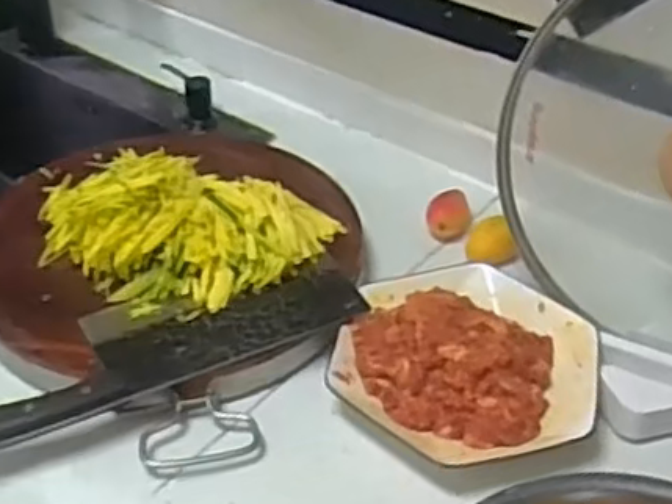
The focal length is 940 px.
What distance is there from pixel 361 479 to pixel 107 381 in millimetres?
190

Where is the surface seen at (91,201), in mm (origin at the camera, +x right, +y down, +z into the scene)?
(-198, -41, 755)

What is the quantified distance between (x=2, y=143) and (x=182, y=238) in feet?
2.671

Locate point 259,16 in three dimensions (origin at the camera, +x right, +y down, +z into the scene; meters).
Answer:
(-0.085, -0.262, 1.038)

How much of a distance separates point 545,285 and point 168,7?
0.601 meters

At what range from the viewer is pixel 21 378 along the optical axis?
28.15 inches

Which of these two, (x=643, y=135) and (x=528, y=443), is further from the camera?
(x=643, y=135)

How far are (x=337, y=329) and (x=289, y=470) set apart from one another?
0.390 feet

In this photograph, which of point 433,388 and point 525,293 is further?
point 525,293

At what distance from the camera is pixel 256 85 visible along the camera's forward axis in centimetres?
108.6

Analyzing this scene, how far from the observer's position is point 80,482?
64.0cm

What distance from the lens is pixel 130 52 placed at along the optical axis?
1.151 m

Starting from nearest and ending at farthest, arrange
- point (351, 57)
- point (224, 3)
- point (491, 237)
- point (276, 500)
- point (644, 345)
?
1. point (276, 500)
2. point (644, 345)
3. point (491, 237)
4. point (351, 57)
5. point (224, 3)

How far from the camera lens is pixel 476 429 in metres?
0.647

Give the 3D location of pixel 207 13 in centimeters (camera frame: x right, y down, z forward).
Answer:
(-14.9, -27.7, 108.4)

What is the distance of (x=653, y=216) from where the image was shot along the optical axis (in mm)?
830

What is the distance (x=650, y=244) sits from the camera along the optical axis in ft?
2.723

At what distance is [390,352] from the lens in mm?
690

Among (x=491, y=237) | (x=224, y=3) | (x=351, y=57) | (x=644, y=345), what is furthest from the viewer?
(x=224, y=3)

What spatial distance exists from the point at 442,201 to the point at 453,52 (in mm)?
141

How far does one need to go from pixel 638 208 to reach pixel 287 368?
1.145 feet

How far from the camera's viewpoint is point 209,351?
68.7cm

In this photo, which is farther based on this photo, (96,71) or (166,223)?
(96,71)
